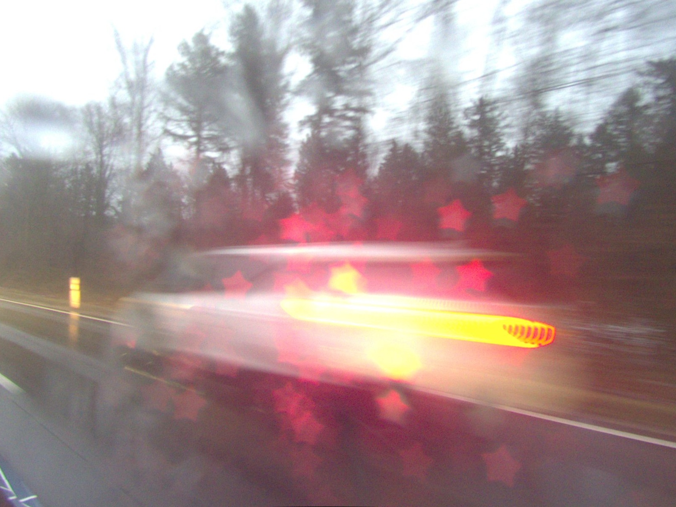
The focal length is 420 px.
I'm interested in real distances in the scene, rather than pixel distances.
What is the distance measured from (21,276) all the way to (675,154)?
141ft

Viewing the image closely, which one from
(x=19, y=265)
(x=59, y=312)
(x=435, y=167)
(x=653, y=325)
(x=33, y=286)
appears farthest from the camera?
(x=19, y=265)

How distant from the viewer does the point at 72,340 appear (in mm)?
14637

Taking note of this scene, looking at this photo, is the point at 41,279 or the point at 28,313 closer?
the point at 28,313

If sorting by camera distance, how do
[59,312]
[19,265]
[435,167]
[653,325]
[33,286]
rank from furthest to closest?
[19,265] → [33,286] → [435,167] → [59,312] → [653,325]

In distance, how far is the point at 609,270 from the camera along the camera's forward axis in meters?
2.31

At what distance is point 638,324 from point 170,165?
116 ft

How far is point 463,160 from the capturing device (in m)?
14.0

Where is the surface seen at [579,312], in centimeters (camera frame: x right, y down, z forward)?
(129, 31, 230)

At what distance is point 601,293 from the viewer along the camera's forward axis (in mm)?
2309

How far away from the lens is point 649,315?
7.08 feet

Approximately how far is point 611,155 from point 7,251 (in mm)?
48928

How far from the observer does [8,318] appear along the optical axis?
11290 millimetres

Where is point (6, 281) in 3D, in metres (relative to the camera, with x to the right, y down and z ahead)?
(-29.55, 2.43, 36.93)

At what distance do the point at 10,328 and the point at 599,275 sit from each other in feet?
38.2

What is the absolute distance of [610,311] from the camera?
2.24m

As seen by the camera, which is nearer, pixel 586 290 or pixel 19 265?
pixel 586 290

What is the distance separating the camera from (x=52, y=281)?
111 ft

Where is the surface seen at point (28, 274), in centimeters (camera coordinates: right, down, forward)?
(-2708, 178, 3630)

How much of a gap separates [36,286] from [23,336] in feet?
95.7

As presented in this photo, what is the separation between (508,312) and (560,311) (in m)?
18.2

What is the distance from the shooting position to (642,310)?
2.20 meters

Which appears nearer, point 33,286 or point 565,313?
point 565,313
